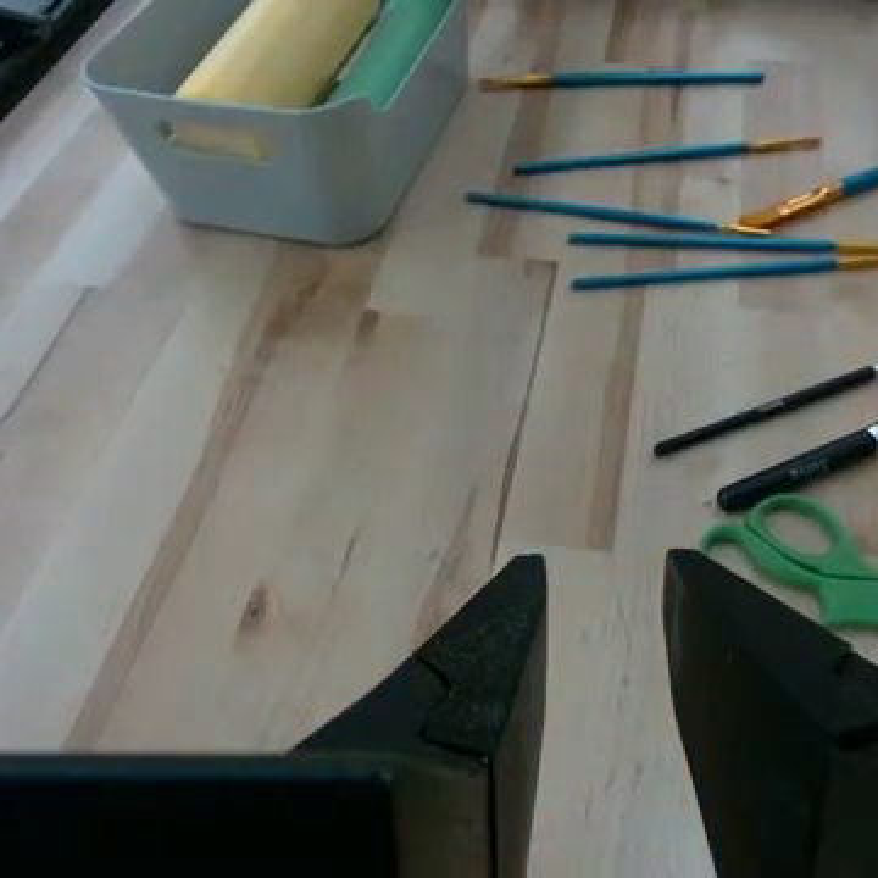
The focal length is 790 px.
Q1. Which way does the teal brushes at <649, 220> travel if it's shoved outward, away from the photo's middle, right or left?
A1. right

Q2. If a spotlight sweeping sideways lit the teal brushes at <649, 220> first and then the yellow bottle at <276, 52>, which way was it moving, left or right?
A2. left

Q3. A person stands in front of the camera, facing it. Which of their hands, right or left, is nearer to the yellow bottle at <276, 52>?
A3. right

